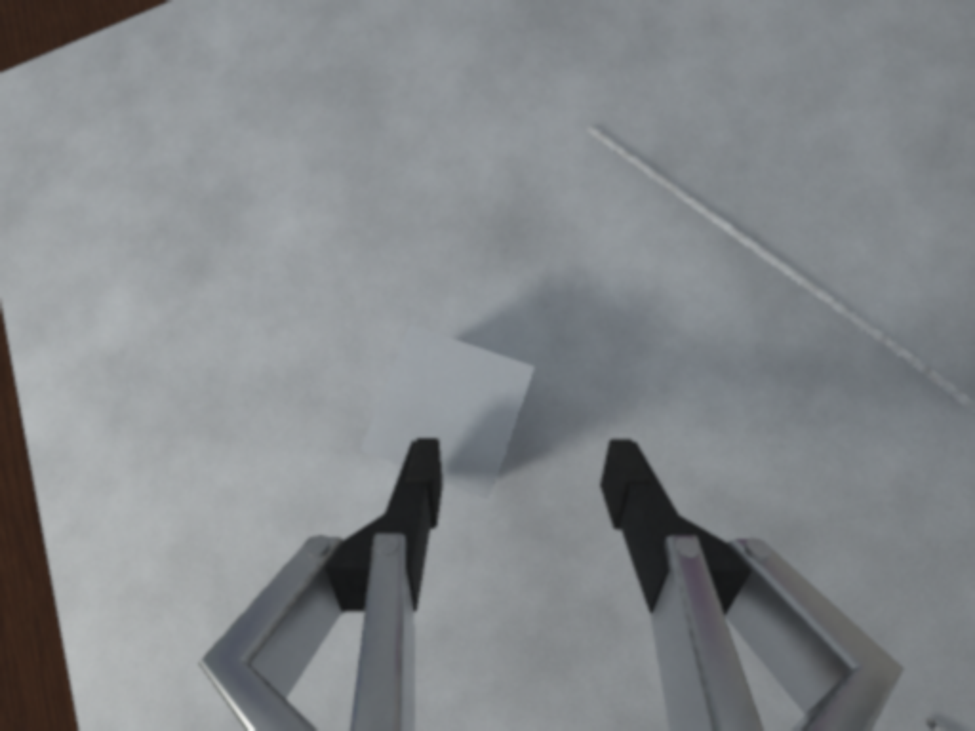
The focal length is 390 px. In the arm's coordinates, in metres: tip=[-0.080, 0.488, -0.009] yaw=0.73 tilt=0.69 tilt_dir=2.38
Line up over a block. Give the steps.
Block: pixel (450, 406)
Going straight down, the gripper lands at: (520, 450)
Offset right in the image: about -0.024 m
Offset up in the image: about 0.018 m
Image right, in the arm's axes = (cos(yaw), sin(yaw)) = (cos(0.73), sin(0.73)) = (0.745, 0.667)
Image up, in the arm's axes = (-sin(yaw), cos(yaw)) = (-0.667, 0.745)
Move = offset right * image right + offset up * image up = -0.024 * (0.745, 0.667) + 0.018 * (-0.667, 0.745) = (-0.030, -0.003) m
Goal = tip + move = (-0.080, 0.488) + (-0.030, -0.003) = (-0.110, 0.485) m
Distance to move = sqrt((-0.030)^2 + (-0.003)^2) = 0.030 m
Already lined up (within 0.02 m)? 0.030 >= 0.02, so no
